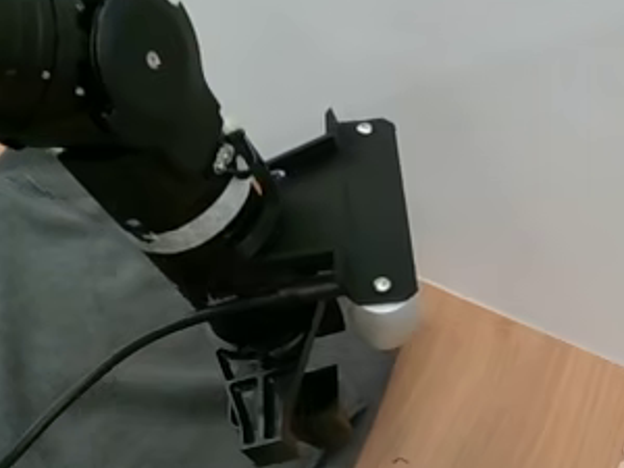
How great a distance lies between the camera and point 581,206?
487 mm

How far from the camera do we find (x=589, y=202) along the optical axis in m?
0.482

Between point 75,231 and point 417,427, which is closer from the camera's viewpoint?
point 417,427

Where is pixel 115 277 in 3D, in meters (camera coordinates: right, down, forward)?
(-0.136, 0.032, 0.582)

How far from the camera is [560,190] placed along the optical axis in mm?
488

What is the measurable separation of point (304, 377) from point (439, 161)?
0.202 meters

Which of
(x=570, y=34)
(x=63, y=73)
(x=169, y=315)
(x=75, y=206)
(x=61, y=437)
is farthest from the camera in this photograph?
(x=75, y=206)

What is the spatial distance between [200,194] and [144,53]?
0.191 ft

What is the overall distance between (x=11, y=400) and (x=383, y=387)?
228 millimetres

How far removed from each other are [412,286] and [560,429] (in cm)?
24.4

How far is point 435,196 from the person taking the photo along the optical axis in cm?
54.4

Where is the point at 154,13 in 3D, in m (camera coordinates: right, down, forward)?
(-0.054, -0.076, 0.294)

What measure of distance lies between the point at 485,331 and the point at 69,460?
28.4 centimetres

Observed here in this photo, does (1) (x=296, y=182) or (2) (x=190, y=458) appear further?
(2) (x=190, y=458)

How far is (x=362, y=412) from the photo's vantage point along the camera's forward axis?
49.9 cm

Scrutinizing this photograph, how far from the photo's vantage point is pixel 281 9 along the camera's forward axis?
51.9cm

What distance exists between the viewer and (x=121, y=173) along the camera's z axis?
0.308 m

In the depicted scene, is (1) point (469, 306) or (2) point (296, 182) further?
(1) point (469, 306)

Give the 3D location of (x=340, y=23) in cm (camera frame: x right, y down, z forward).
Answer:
(1.8, -12.6, 50.2)

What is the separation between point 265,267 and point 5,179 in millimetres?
385

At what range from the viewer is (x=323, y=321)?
37.4 cm

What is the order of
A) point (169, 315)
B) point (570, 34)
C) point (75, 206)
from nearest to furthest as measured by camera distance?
point (570, 34)
point (169, 315)
point (75, 206)

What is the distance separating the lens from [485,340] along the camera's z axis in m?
0.555
